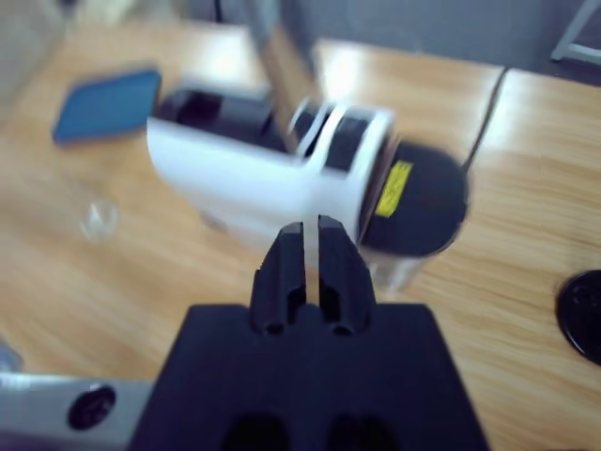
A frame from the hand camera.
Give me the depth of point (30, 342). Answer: 43.1 cm.
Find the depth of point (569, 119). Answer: Close to 40.0 cm.
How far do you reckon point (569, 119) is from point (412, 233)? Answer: Around 39.8 cm.
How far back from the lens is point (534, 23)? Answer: Roughly 147.3 cm.
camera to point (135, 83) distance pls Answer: 59.2 cm from the camera.
